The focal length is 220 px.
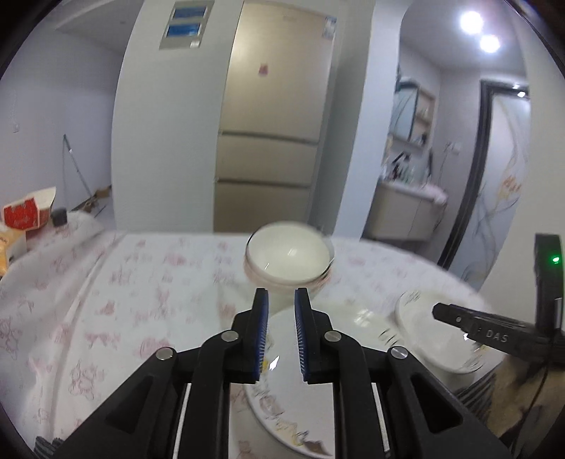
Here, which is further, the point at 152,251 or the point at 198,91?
the point at 198,91

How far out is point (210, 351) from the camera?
2.64 inches

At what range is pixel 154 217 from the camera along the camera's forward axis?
154.9 cm

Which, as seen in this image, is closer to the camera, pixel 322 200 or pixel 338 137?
pixel 338 137

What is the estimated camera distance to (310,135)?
103.6 cm

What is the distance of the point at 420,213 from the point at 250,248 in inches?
67.38

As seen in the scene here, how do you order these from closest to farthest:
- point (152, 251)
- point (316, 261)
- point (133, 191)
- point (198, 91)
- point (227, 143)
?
point (316, 261) → point (152, 251) → point (227, 143) → point (198, 91) → point (133, 191)

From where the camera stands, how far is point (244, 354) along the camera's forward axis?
0.07 meters

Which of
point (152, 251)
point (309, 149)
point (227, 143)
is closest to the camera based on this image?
point (152, 251)

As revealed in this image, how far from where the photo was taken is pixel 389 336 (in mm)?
240

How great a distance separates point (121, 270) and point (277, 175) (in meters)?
0.92

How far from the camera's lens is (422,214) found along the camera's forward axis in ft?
5.02

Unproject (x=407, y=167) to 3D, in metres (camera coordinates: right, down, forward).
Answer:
(1.175, -0.670, 1.718)

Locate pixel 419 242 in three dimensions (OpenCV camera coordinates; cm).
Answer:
(146.0, 4.4, 198.5)

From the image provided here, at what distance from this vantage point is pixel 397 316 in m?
0.29

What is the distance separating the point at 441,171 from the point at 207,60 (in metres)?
2.27

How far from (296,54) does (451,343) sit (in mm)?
1265

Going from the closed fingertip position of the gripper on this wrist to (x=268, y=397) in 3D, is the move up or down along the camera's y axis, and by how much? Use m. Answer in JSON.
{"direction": "down", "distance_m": 0.113}

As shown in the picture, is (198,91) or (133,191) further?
(133,191)

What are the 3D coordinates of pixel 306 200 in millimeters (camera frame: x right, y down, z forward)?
(137, -212, 1199)

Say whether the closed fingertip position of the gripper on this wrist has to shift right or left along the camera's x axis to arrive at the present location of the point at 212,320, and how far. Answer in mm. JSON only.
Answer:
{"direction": "left", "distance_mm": 94}

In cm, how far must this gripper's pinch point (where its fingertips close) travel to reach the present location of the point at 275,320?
11.7

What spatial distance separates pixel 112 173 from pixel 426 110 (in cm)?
290.4

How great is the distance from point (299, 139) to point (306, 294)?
107.4 centimetres

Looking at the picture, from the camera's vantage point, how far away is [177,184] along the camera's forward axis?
147.7 cm

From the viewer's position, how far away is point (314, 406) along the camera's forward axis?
6.59 inches

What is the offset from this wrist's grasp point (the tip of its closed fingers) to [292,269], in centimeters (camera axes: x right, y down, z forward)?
(1.5, 1.0, 18.2)
